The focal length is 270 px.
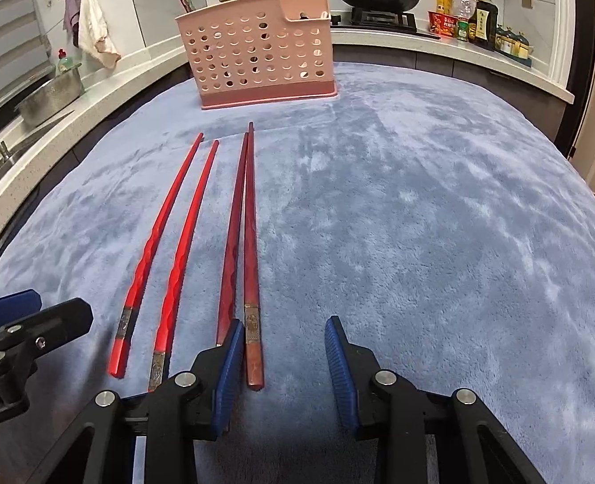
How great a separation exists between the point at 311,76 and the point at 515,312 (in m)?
0.315

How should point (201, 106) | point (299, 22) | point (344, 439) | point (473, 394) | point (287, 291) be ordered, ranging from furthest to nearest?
point (201, 106) → point (299, 22) → point (287, 291) → point (344, 439) → point (473, 394)

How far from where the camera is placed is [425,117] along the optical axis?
240 millimetres

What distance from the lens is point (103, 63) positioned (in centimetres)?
61.2

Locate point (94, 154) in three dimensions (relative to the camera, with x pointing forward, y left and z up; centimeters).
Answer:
(31.3, 30.1, 13.7)

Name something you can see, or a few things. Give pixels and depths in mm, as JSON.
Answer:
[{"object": "dark red chopsticks", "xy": [247, 227], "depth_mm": 162}]

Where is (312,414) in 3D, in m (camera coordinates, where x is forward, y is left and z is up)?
(0.094, -0.007, -0.068)

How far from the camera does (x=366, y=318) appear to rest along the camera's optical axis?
120mm

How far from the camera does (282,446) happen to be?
8.6cm

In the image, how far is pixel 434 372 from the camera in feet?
0.319

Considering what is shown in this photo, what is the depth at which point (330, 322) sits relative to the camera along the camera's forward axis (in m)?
0.111

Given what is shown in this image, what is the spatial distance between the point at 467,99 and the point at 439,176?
23.1 centimetres

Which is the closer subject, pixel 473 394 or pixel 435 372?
pixel 473 394

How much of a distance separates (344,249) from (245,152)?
0.423ft

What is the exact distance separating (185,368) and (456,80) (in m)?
0.594

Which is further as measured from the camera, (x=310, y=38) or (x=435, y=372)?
(x=310, y=38)

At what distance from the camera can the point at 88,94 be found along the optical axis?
0.532 meters

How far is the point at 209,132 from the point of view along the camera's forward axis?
0.875 feet
